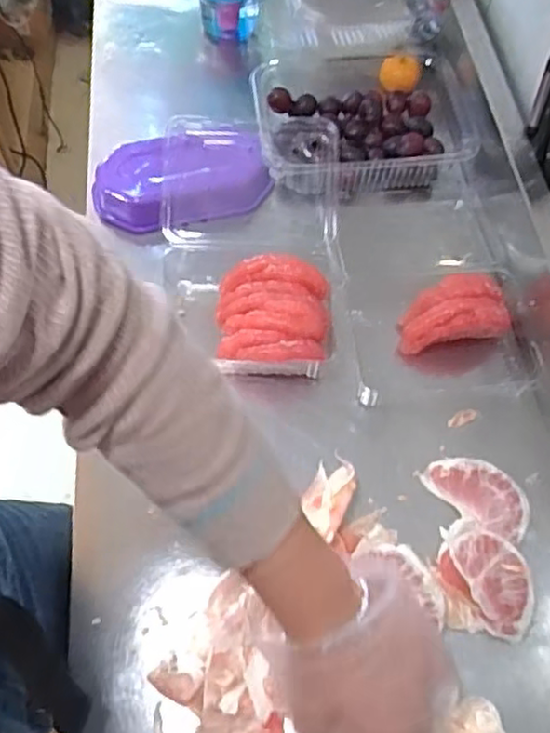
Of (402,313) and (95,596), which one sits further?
(402,313)

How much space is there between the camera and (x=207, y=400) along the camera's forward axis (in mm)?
361

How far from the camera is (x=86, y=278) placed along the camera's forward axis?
11.59 inches

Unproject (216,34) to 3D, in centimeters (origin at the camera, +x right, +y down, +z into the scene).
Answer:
(-7.5, -42.6, 86.7)

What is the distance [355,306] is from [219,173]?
0.20 m

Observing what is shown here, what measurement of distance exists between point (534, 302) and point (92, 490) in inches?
16.65

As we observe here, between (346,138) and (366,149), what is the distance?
0.03 metres

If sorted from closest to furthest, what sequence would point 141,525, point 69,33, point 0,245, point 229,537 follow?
point 0,245
point 229,537
point 141,525
point 69,33

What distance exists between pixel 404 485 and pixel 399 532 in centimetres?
4.3

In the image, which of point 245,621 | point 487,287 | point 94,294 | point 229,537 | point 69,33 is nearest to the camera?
point 94,294

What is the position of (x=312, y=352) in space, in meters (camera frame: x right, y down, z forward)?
(0.033, -0.013, 0.597)

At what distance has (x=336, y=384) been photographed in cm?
62.5

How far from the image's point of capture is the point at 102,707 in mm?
499

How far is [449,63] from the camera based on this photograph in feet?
2.55

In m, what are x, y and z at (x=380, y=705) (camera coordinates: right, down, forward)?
(0.064, 0.205, 0.412)

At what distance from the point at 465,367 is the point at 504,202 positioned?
210 millimetres

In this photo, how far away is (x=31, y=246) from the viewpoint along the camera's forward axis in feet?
0.89

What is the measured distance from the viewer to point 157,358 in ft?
1.10

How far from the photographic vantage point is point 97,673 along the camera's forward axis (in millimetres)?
508

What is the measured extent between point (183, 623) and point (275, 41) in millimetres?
659

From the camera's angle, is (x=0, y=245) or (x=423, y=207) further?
(x=423, y=207)

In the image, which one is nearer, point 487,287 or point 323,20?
point 487,287

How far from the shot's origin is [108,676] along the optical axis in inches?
19.96
